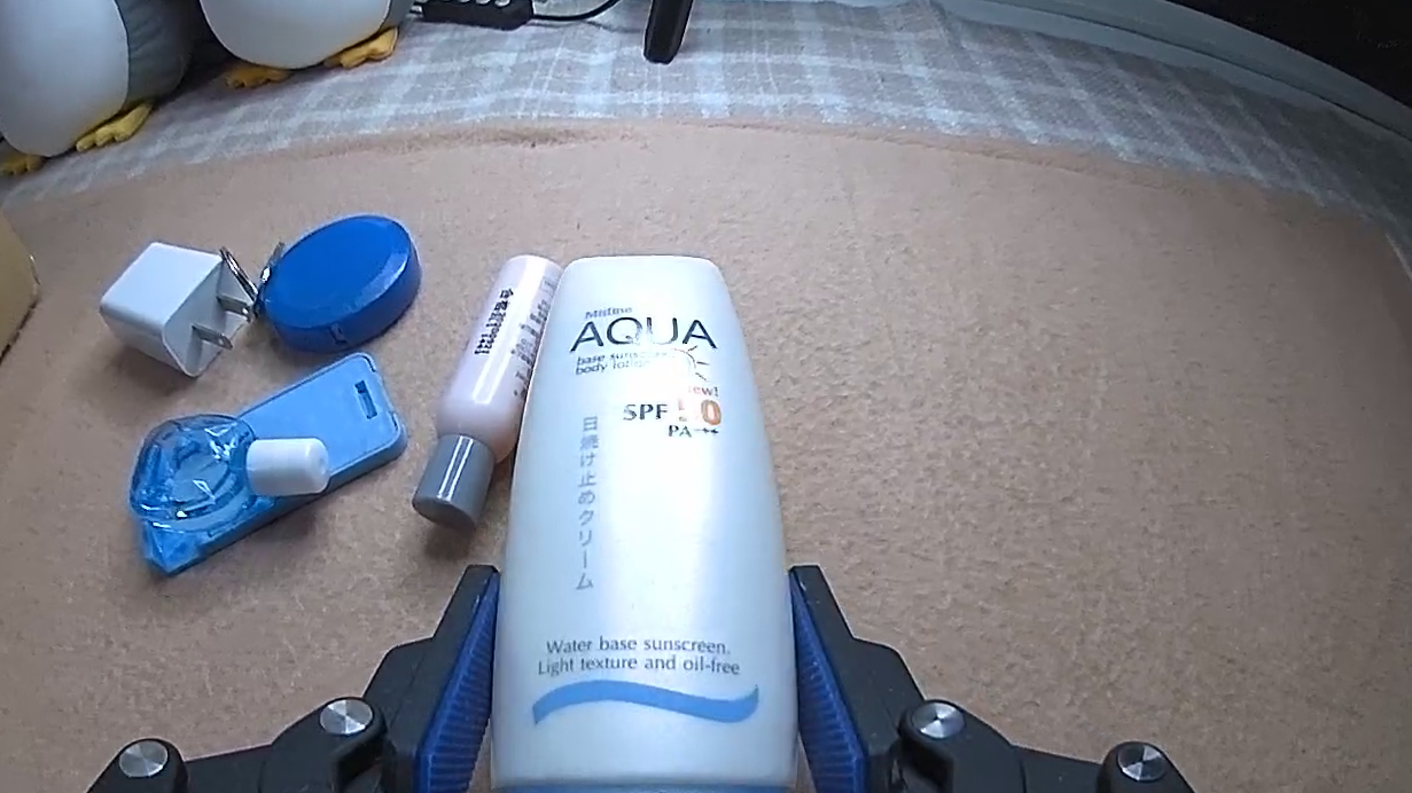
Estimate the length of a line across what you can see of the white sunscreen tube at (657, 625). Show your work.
Real span ≈ 4.5 cm
Endpoints: (495, 623), (792, 627)
Span in pixels = √((792 - 495)² + (627 - 623)²) = 297 px
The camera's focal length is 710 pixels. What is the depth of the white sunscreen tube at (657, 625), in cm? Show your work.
Depth = focal length · real span / span in pixels = 710 · 4.5 / 297 = 10.8 cm
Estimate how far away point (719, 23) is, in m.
0.320
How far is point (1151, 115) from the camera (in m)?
0.270
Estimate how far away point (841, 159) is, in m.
0.236
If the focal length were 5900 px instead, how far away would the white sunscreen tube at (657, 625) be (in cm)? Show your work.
Depth = focal length · real span / span in pixels = 5900 · 4.5 / 297 = 89.4 cm
